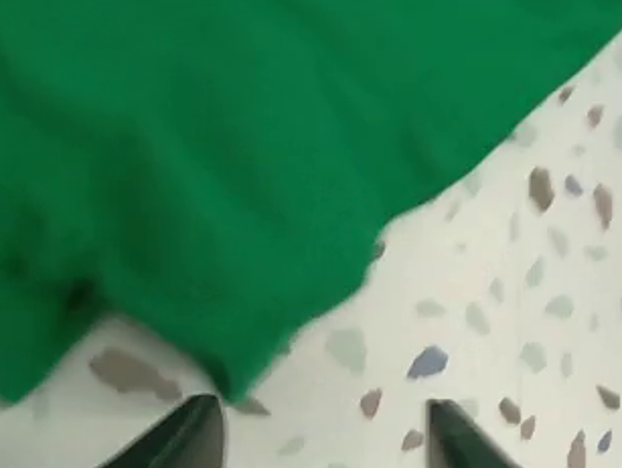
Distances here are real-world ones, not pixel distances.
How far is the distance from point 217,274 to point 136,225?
27mm

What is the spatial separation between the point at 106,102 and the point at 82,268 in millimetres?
47

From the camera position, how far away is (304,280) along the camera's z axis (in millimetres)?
237

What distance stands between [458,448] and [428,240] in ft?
0.66

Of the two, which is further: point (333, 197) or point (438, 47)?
point (438, 47)

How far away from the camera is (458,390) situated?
12.20 inches

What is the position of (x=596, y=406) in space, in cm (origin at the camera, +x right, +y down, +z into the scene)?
(13.0, 7.8, 34.7)

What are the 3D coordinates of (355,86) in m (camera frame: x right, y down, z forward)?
(0.015, -0.047, 0.257)

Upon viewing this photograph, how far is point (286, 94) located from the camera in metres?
0.23

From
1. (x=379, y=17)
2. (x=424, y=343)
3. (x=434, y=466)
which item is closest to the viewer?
(x=434, y=466)

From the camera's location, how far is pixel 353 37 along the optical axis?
0.853 ft

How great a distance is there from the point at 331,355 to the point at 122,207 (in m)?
0.10

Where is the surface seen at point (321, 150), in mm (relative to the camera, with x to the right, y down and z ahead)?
(3, -24, 236)

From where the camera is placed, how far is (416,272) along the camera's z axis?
305 mm

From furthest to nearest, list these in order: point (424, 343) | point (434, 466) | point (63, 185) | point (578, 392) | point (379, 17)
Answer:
point (578, 392) > point (424, 343) > point (379, 17) > point (63, 185) > point (434, 466)

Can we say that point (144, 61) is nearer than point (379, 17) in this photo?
Yes

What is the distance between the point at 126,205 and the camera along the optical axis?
0.23 meters

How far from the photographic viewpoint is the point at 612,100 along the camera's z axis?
369 millimetres

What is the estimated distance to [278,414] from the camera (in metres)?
0.27

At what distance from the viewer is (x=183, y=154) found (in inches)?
8.99

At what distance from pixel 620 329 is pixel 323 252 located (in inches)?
7.55

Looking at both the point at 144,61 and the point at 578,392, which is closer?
the point at 144,61
